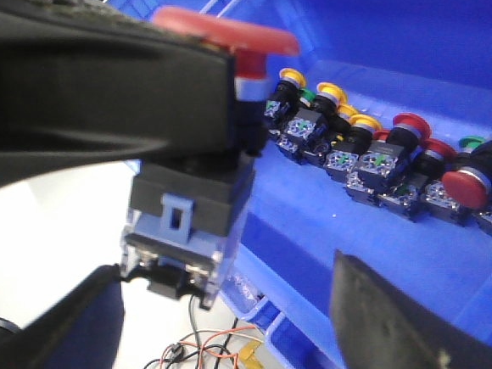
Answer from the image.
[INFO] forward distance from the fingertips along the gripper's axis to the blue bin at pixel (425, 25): 364 mm
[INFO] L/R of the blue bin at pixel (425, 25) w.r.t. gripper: Right
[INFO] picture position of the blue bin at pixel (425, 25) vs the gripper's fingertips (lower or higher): Higher
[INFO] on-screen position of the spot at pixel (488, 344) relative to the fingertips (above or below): Below
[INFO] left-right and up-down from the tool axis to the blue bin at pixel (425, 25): 207 mm to the right; 64 mm up
